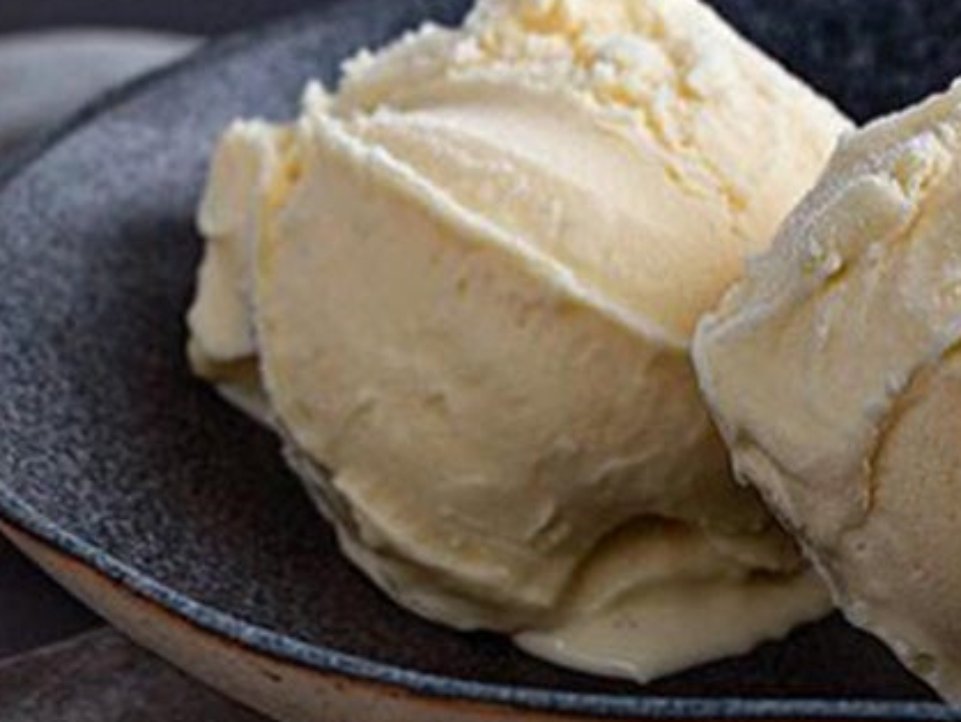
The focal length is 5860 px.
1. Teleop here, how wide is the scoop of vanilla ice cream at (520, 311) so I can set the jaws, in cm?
Roughly 6.0 cm.
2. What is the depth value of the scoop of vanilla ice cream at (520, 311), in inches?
Roughly 20.9 in.
